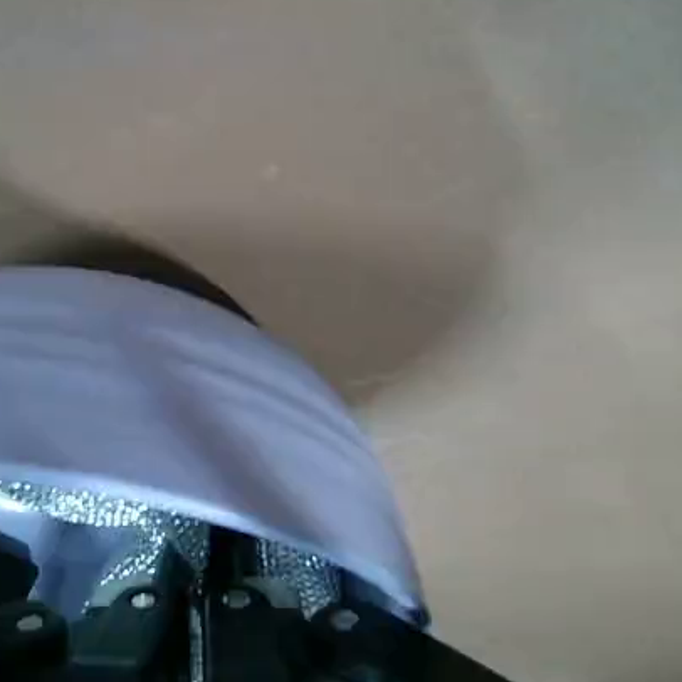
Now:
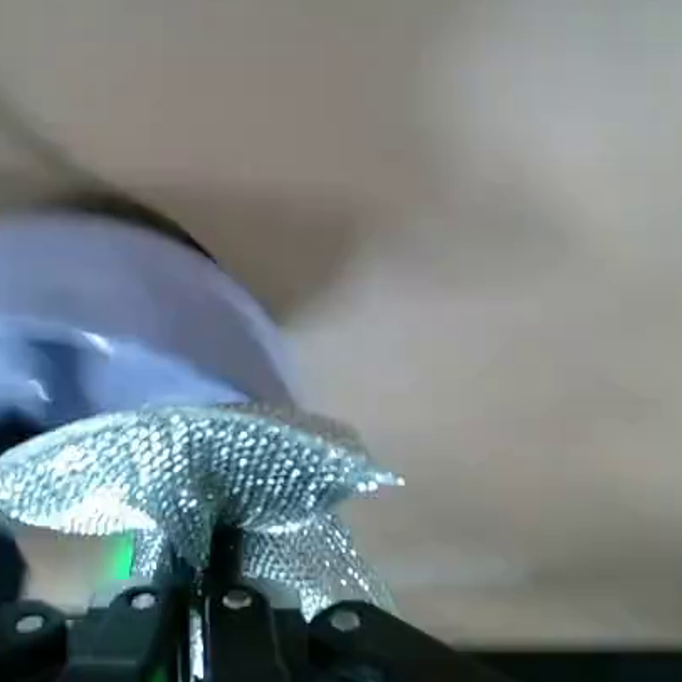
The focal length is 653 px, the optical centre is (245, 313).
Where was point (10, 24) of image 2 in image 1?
out of view
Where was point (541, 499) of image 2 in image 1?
[639, 618]
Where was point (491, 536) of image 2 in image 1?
[566, 657]
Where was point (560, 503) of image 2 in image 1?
[663, 622]
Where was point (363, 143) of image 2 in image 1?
[469, 135]
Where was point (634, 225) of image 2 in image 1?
out of view
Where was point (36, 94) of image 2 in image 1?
out of view
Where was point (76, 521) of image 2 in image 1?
moved
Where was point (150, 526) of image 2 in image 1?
moved
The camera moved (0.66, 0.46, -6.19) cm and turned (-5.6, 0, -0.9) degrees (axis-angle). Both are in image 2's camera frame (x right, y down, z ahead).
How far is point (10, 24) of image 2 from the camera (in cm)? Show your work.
Match in image 1: out of view, so can't triangulate
Depth by eye ≈ 14.1 cm
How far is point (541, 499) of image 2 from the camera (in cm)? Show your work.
Match in image 1: (639, 618)
Lens distortion: small
With the camera's turn undone = (639, 618) rotated by (5.6, 0, 0.9) degrees = (619, 549)
Parallax in x = 619 - 541 = 78 px
Pixels from centre = 619 - 245 = 374 px
Depth = (focal length * move right - pixels from centre * move ahead) / parallax = (653 * 0.66 - 374 * (-6.19)) / 78 = (430.98 - (-2315.06)) / 78 = 2746.04 / 78 = 35.2 cm
